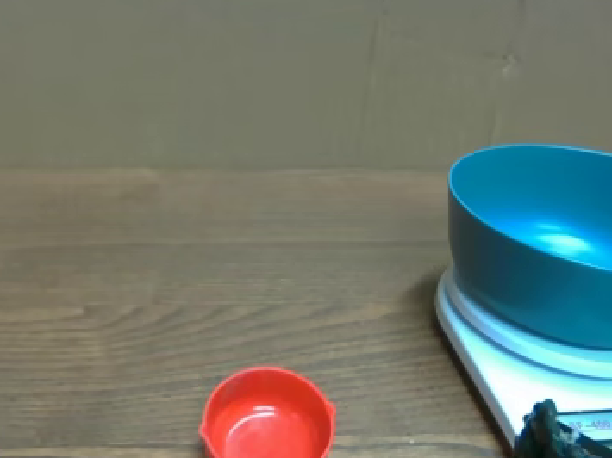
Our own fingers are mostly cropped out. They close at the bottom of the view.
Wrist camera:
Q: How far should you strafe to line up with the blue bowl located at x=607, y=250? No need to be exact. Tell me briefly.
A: Estimate: 25 cm right.
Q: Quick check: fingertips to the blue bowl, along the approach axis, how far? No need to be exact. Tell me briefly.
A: 28 cm.
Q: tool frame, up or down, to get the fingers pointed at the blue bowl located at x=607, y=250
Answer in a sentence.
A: It's down in the gripper's frame.
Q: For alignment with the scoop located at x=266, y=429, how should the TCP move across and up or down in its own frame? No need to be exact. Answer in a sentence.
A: Move the gripper 1 cm right and 14 cm down.
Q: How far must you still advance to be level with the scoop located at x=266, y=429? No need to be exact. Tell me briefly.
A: Close to 15 cm.
